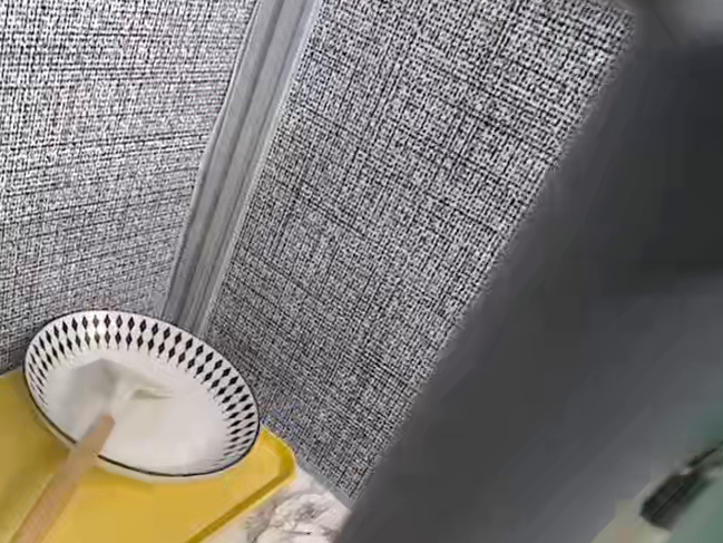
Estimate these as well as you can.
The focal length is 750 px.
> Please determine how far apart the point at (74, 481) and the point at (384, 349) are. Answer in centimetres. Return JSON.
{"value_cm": 31.1}
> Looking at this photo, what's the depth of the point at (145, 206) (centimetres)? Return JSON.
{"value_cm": 65.7}
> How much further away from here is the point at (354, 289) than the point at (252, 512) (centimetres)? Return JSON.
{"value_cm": 11.2}
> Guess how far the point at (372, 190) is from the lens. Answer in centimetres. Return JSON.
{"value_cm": 66.7}
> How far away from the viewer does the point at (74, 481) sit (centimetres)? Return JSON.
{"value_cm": 44.5}
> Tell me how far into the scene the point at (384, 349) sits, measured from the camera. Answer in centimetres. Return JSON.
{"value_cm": 68.0}
